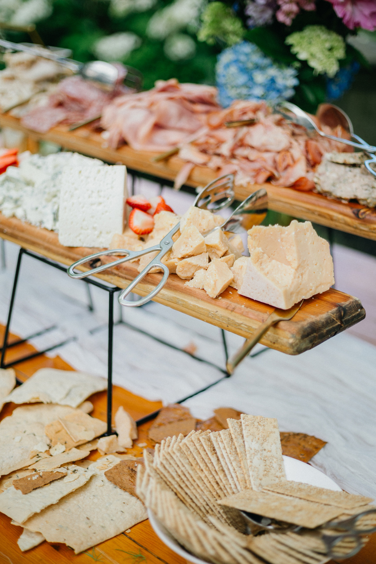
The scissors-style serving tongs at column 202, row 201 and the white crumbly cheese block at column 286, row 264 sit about 17.7 cm from each other.
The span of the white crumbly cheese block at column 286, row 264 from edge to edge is 9.1 cm.
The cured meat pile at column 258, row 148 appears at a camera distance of 101.9 cm.
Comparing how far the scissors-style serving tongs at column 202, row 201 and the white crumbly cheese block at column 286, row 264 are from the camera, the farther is the scissors-style serving tongs.
